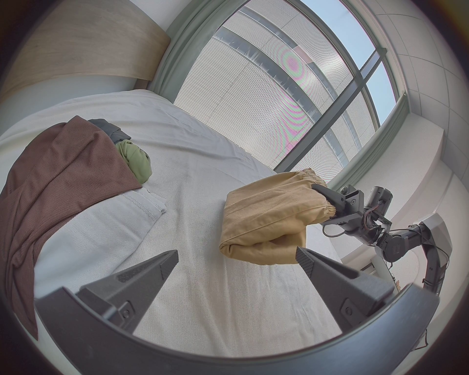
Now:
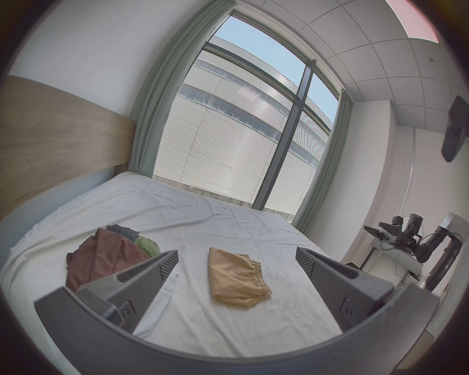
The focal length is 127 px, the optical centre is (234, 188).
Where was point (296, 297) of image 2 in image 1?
[310, 288]
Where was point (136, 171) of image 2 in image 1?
[157, 93]
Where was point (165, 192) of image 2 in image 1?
[184, 118]
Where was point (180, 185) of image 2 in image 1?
[203, 120]
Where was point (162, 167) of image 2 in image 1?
[188, 94]
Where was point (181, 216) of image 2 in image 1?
[197, 144]
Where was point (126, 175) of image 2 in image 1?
[144, 92]
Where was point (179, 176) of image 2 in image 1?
[205, 109]
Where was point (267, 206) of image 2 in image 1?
hidden
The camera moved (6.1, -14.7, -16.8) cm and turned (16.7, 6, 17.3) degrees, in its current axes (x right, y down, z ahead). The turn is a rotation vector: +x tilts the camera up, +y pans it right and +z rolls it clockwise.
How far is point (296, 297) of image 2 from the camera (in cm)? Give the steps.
Same point in image 1: (310, 288)
Lens distortion: too large to triangulate
Depth by eye ≈ 42.7 cm
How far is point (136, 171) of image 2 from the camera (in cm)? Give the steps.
Same point in image 1: (157, 93)
Lens distortion: too large to triangulate
Depth by eye ≈ 103.1 cm
